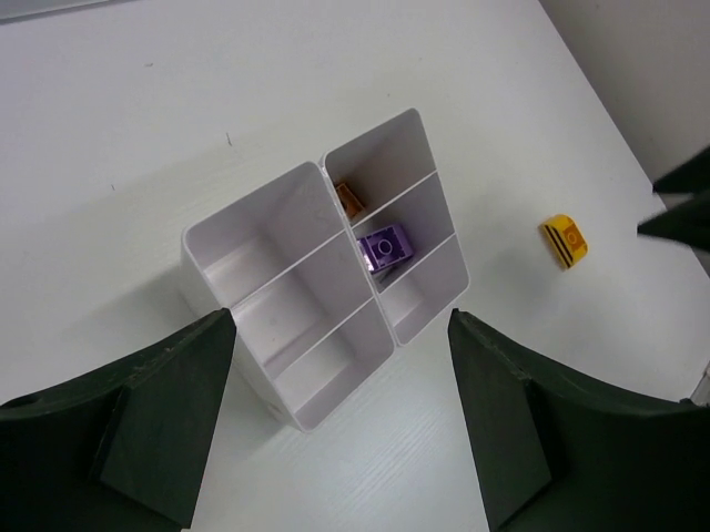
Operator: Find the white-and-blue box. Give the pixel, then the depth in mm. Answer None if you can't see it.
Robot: None
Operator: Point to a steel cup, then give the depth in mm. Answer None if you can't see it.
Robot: None
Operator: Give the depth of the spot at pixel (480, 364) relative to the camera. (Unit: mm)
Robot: 112
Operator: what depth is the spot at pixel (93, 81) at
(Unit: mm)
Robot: 355
